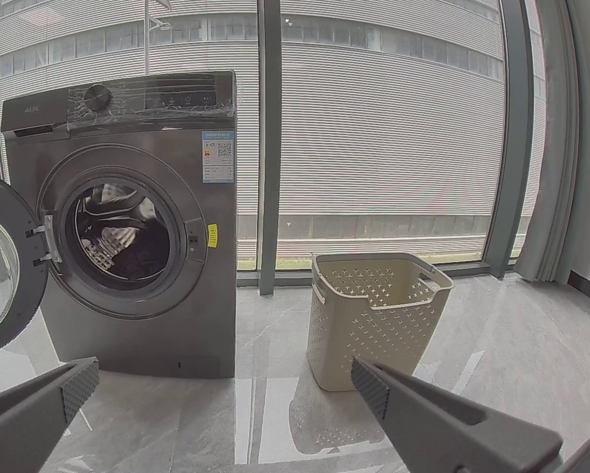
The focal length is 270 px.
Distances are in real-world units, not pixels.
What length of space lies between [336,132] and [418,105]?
46.8 cm

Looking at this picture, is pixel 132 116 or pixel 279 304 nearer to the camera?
pixel 132 116

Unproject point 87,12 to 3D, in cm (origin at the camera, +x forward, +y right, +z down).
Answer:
(75.9, -87.6, -105.6)

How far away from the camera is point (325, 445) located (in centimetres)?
60.5

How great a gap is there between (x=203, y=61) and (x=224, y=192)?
821mm

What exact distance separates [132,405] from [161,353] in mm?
177

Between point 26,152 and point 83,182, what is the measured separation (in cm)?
17.5

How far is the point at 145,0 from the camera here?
81.1 cm

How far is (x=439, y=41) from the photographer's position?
116.1 cm

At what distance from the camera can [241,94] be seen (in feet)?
3.530

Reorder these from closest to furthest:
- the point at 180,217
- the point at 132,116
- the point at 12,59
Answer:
the point at 132,116
the point at 180,217
the point at 12,59

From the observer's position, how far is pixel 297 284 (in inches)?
53.49

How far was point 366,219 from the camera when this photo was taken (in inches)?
55.37

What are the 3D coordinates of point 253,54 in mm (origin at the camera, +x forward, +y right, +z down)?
(1035, -141, -795)

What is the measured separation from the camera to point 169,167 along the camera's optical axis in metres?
0.513

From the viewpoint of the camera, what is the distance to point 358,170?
1288 millimetres

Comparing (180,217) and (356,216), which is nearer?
(180,217)

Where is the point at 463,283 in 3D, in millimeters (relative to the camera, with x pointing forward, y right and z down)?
(1520, 988, 271)

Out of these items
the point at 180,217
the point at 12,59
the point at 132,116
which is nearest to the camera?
the point at 132,116

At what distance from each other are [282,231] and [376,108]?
2.367 ft

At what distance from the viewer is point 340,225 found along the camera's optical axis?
138.4cm

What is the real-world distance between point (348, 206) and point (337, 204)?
6.3 cm

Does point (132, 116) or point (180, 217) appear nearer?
point (132, 116)
